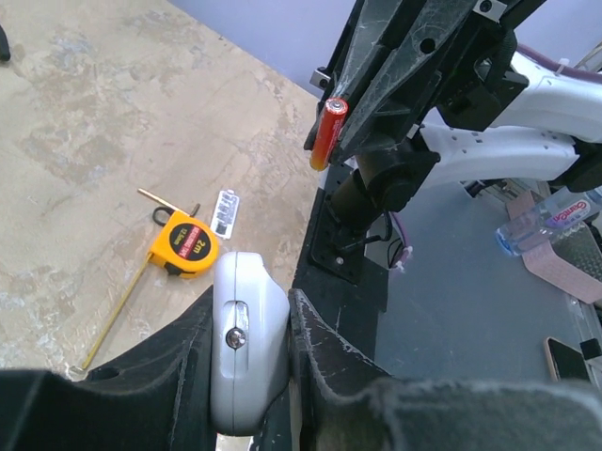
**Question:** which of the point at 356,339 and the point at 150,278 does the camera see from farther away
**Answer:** The point at 356,339

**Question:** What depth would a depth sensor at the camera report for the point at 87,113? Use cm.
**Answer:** 41.4 cm

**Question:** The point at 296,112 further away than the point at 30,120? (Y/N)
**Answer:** Y

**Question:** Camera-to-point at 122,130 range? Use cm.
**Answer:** 42.6 cm

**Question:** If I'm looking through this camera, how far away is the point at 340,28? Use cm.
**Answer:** 65.2 cm

